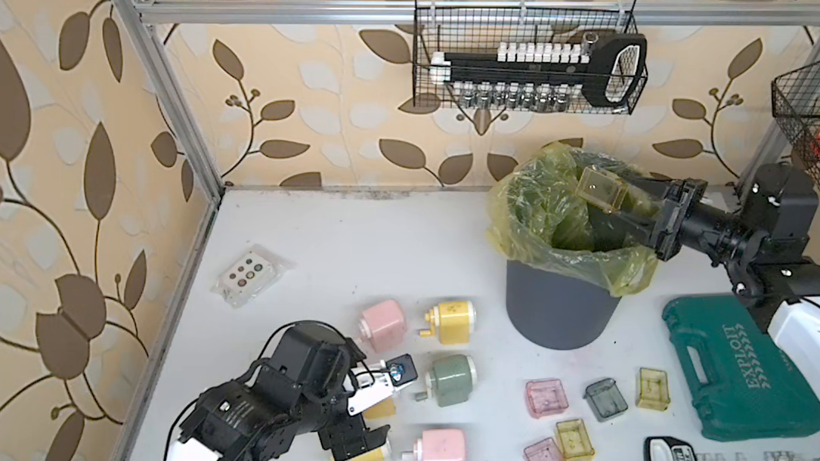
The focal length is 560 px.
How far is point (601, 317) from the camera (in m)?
0.982
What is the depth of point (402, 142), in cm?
116.5
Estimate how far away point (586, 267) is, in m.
0.757
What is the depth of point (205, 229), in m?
1.218
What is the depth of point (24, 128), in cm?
73.1
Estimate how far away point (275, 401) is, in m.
0.557
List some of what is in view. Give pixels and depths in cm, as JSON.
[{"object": "socket set in basket", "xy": [610, 70], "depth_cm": 85.4}, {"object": "grey trash bin", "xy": [551, 310], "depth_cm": 98.1}, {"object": "white button box in bag", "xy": [252, 270], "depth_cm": 105.1}]
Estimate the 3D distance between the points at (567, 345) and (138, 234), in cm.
78.7
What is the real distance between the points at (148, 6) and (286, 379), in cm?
71.9
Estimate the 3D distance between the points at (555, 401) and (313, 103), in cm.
71.7
